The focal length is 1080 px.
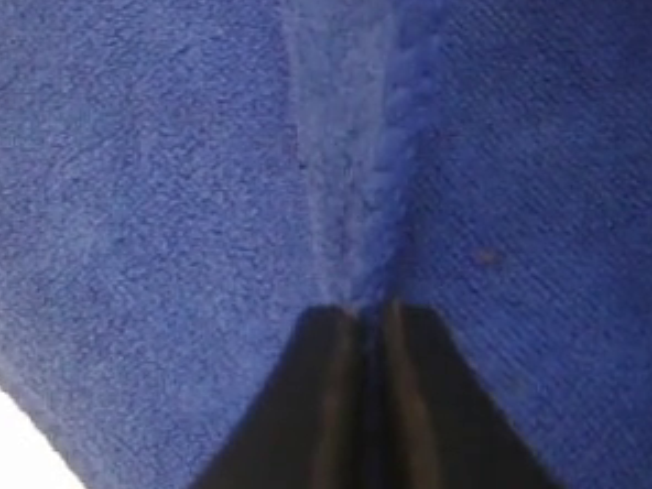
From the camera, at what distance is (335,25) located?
155 mm

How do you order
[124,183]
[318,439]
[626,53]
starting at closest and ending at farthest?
[318,439] < [626,53] < [124,183]

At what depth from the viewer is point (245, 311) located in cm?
17.6

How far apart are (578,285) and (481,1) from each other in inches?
1.69

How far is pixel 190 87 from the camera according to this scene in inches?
6.69

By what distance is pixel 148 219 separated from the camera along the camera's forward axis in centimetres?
17.7

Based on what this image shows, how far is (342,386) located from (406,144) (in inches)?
2.51

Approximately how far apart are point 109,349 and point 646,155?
0.302 feet

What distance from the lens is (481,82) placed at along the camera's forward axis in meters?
0.154

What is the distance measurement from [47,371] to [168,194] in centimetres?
3.9

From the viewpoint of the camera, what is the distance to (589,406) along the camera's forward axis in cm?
15.9

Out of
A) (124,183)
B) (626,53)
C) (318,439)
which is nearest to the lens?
(318,439)

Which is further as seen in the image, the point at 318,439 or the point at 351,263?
the point at 351,263

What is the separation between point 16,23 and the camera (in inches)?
6.91

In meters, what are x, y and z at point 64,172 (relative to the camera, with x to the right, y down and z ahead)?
(-0.043, -0.012, 0.179)

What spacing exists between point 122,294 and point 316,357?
0.085m

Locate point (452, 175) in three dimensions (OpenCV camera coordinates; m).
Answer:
(0.018, -0.010, 0.157)

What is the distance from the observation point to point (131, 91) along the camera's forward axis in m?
0.173

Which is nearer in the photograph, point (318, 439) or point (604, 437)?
point (318, 439)

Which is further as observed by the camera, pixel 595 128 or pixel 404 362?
pixel 595 128

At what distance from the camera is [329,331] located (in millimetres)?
109

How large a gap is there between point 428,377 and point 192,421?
0.298 feet

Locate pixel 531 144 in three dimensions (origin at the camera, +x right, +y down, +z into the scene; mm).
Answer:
(29, -14, 154)
